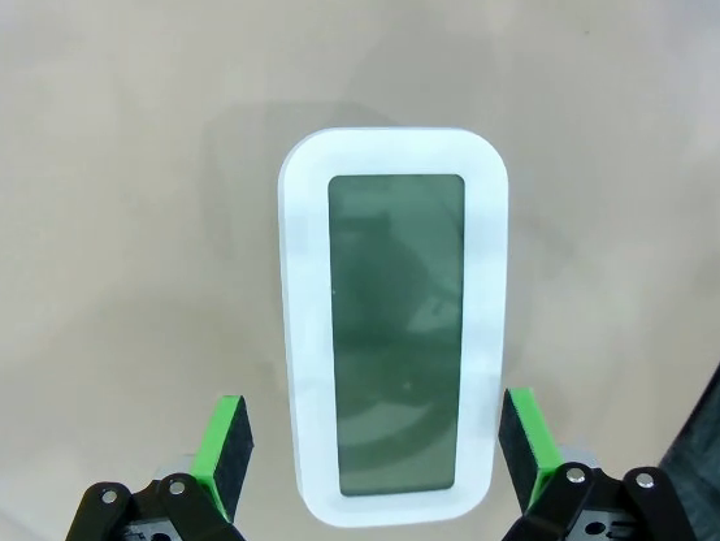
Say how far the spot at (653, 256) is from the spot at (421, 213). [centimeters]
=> 13.1
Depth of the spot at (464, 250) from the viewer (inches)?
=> 5.5
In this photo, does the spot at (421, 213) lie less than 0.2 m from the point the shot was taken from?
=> yep
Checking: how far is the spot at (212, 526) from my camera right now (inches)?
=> 3.2
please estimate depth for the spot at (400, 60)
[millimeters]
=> 173
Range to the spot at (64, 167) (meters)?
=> 0.173
